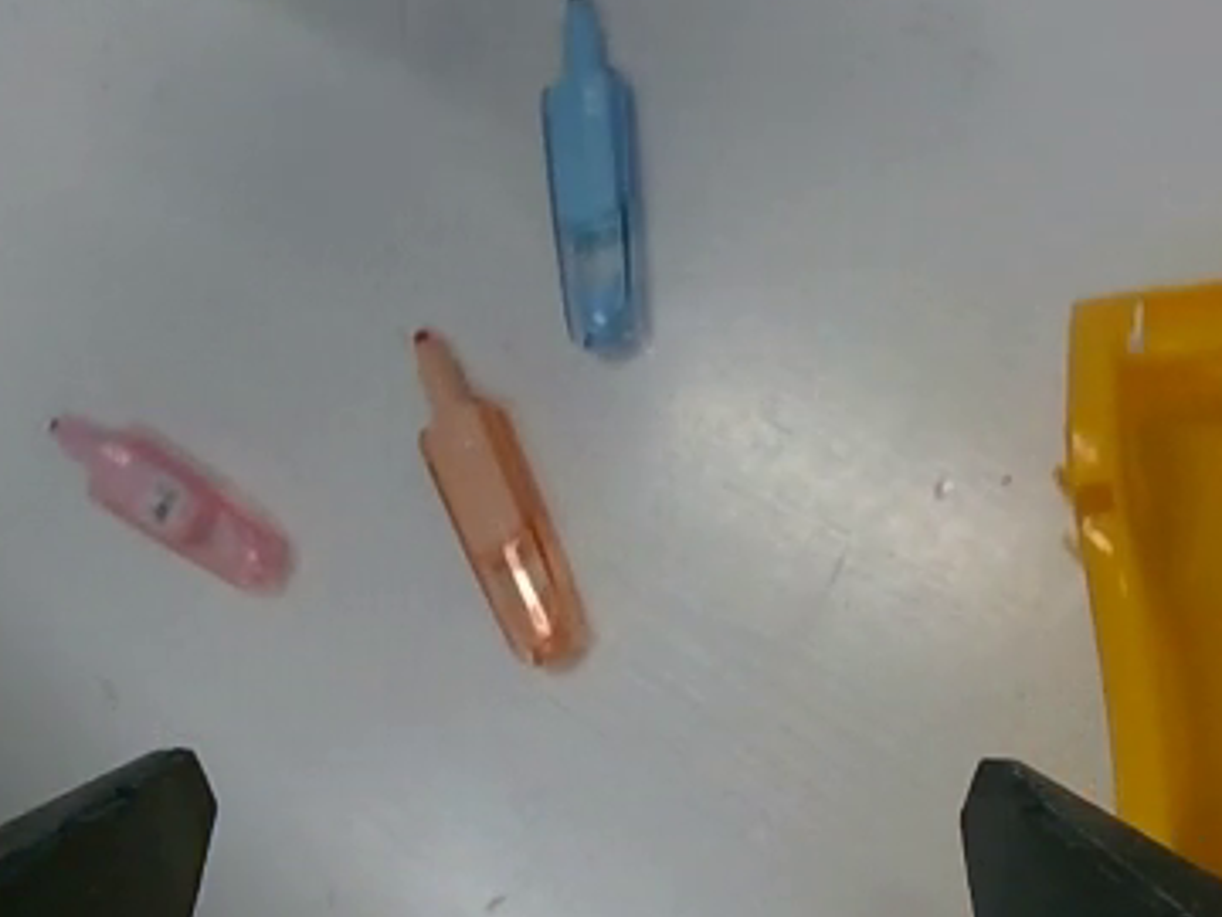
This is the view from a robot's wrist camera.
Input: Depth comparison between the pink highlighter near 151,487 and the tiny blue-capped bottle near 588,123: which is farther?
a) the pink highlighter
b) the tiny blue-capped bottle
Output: a
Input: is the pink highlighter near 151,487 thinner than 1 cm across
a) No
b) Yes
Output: a
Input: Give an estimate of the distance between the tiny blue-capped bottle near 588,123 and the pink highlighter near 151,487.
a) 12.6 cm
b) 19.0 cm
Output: b
